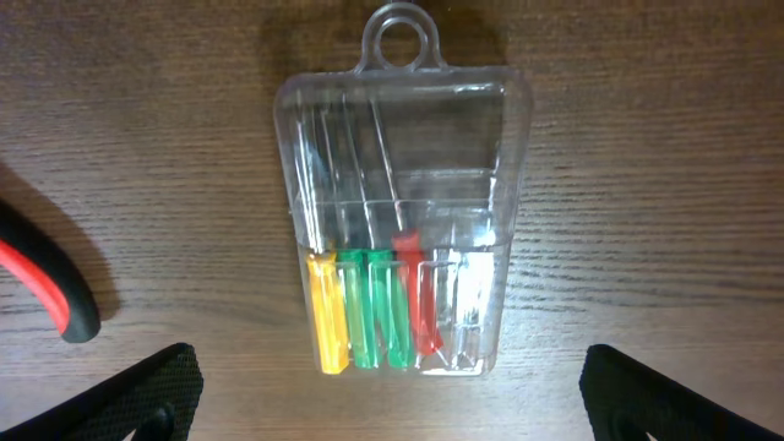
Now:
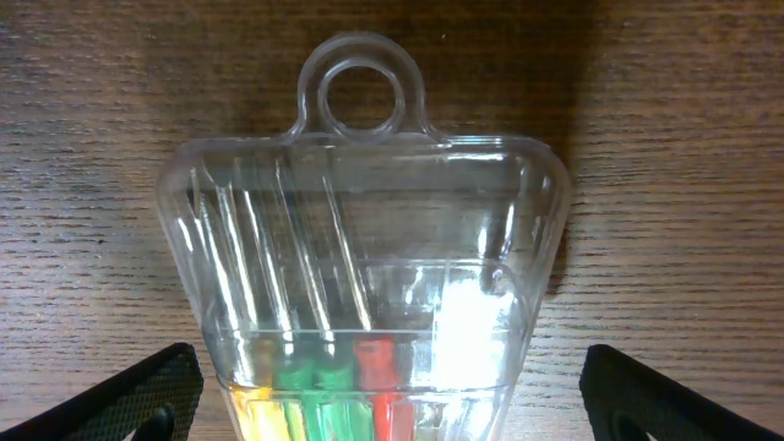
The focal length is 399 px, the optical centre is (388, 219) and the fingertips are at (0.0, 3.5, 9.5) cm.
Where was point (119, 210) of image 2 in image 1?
[232, 139]
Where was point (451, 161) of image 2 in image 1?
[458, 90]
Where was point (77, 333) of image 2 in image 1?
[189, 243]
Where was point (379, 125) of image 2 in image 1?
[411, 62]
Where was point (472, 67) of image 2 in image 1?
[468, 30]
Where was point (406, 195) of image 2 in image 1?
[428, 121]
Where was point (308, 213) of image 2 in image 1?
[362, 136]
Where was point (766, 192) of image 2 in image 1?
[682, 114]
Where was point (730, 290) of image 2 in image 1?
[671, 197]
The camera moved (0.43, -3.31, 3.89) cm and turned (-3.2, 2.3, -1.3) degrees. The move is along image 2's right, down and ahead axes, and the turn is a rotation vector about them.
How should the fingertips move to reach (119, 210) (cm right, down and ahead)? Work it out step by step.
Same point in image 1: (232, 139)
Lens distortion: small
With the camera's turn undone = (232, 139) rotated by (3.2, -2.3, 1.3) degrees = (213, 110)
Shift in y = 110 - 210 = -100 px
Pixels from centre = 110 - 219 = -109 px
Depth = (focal length * move down - pixels from centre * move ahead) / shift = (399 * (-3.31) - (-109) * 3.89) / (-100) = (-1320.69 - (-424.01)) / (-100) = -896.68 / (-100) = 9.0 cm
Right of the camera = (x - centre x) * depth / focal length = (119 - 388) * 9.0 / 399 = -6.1 cm
Down from the camera = (y - centre y) * depth / focal length = (210 - 219) * 9.0 / 399 = -0.2 cm
Offset = (right, down, depth) - fingertips = (-6.1, -0.2, 9.0) - (0.0, 3.5, 9.5) = (-6.1, -3.7, -0.5) cm
Between the fingers? no
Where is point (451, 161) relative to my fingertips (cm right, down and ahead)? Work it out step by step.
Same point in image 1: (458, 90)
Lens distortion: small
With the camera's turn undone = (458, 90) rotated by (3.2, -2.3, 1.3) degrees = (446, 67)
Shift in y = 67 - 161 = -94 px
Pixels from centre = 67 - 219 = -152 px
Depth = (focal length * move down - pixels from centre * move ahead) / shift = (399 * (-3.31) - (-152) * 3.89) / (-94) = (-1320.69 - (-591.28)) / (-94) = -729.41 / (-94) = 7.8 cm
Right of the camera = (x - centre x) * depth / focal length = (451 - 388) * 7.8 / 399 = 1.2 cm
Down from the camera = (y - centre y) * depth / focal length = (161 - 219) * 7.8 / 399 = -1.1 cm
Offset = (right, down, depth) - fingertips = (1.2, -1.1, 7.8) - (0.0, 3.5, 9.5) = (1.2, -4.6, -1.7) cm
Between the fingers? no
